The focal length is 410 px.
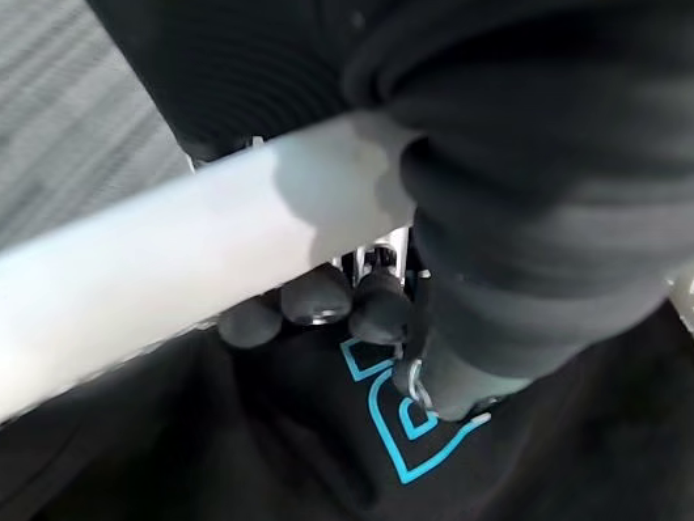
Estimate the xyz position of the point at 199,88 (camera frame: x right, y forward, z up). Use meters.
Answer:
(-0.027, 0.079, 0.031)

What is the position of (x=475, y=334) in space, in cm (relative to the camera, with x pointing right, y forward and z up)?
(2.3, 7.0, -1.3)

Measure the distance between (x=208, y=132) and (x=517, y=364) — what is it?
0.077 metres

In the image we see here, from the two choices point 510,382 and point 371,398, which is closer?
point 510,382

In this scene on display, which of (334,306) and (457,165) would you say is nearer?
(457,165)

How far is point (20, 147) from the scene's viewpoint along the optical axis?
0.571 metres

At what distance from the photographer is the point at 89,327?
0.078m

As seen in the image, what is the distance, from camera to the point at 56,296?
76 millimetres

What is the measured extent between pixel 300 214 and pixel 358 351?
0.069 metres

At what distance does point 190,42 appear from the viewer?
0.069 m

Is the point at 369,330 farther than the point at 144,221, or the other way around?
the point at 369,330

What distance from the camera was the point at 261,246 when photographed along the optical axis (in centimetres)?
8.6

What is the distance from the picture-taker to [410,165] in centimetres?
6.6

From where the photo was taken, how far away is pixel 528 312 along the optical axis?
0.061m

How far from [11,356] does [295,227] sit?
56 millimetres

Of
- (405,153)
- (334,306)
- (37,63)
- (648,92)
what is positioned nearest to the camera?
(648,92)

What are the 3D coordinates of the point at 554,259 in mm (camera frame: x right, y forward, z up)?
(27, 53, 0)

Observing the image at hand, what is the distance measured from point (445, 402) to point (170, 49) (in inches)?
3.51

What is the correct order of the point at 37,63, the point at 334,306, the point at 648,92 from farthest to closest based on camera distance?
the point at 37,63 → the point at 334,306 → the point at 648,92

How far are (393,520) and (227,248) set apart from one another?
115mm

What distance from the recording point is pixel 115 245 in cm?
7.7

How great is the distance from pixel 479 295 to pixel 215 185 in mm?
51

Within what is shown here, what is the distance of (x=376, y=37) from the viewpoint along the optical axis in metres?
0.053
